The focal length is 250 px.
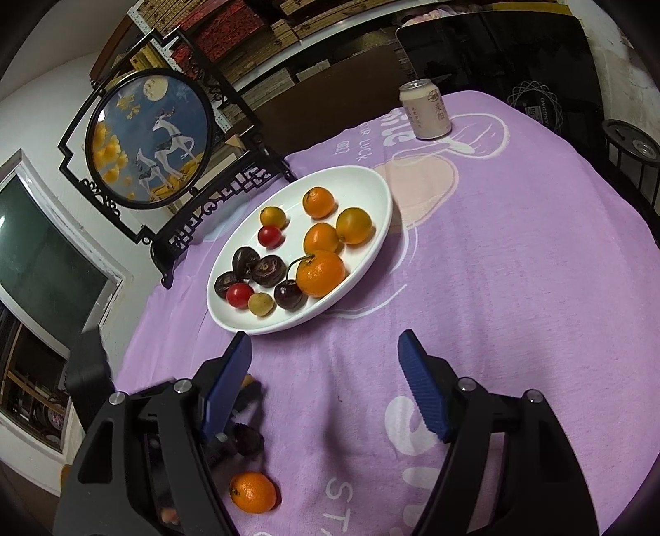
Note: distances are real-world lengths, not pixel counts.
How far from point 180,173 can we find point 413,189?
1.489ft

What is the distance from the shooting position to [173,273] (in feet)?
1.797

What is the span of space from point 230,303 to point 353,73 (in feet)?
3.317

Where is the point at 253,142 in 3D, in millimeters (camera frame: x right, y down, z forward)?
(-148, -259, 458)

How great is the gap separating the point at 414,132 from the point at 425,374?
38.7cm

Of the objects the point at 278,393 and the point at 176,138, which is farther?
the point at 176,138

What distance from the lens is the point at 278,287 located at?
0.235 metres

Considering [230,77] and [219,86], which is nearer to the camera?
[219,86]

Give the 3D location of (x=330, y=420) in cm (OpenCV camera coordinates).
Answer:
(0.3, 11.1, 16.4)

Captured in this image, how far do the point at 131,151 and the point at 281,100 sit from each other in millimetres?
796

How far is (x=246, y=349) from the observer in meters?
0.108

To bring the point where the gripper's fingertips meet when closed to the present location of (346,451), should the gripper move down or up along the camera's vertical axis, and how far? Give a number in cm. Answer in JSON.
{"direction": "down", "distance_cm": 8.9}

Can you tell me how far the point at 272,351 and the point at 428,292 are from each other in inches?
6.03

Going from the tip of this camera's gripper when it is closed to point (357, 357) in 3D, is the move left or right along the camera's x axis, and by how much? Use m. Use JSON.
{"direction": "right", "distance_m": 0.022}

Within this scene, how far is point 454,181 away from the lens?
0.805ft

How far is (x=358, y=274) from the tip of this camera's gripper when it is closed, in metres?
0.079

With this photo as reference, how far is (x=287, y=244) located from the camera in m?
0.328

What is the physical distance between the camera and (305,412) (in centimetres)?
17.8

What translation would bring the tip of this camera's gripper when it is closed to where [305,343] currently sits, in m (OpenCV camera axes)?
(-0.020, 0.030, 0.093)

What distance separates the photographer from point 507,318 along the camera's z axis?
138 mm

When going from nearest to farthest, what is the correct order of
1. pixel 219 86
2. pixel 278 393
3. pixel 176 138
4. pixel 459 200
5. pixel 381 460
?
pixel 381 460 < pixel 278 393 < pixel 459 200 < pixel 219 86 < pixel 176 138

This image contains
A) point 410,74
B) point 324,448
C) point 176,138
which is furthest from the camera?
point 410,74

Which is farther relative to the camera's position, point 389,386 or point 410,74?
point 410,74

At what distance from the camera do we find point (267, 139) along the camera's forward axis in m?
1.078

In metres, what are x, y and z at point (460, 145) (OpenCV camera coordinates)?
(0.182, -0.170, 0.281)

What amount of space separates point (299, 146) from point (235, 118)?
370 millimetres

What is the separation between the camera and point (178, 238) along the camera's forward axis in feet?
1.751
